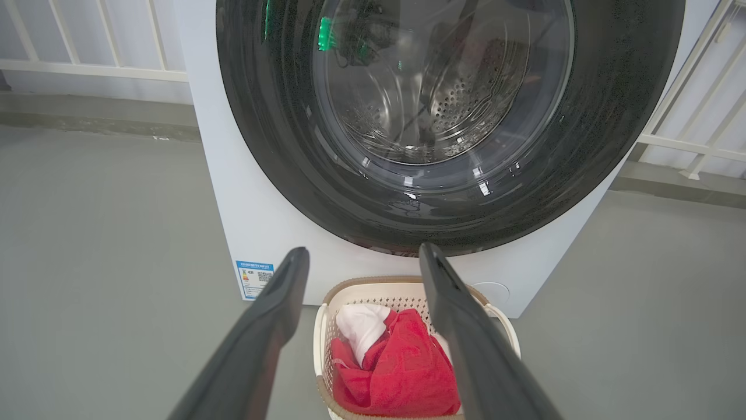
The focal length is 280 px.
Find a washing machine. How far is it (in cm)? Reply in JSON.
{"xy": [415, 121], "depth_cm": 37.7}
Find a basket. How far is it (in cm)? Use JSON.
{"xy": [394, 292], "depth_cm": 48.6}
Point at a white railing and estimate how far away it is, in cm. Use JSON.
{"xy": [143, 73], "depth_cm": 90.4}
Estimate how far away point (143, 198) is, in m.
0.740
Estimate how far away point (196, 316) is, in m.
0.505
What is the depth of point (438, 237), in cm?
40.4
